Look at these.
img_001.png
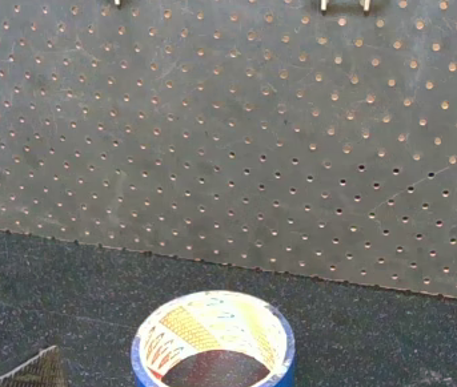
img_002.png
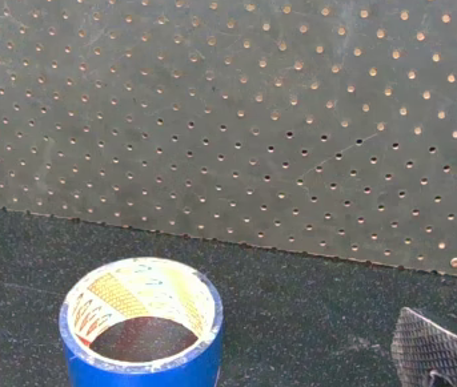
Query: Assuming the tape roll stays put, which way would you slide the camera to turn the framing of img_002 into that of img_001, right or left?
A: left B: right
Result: A: left
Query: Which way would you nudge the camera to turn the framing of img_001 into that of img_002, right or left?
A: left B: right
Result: B: right
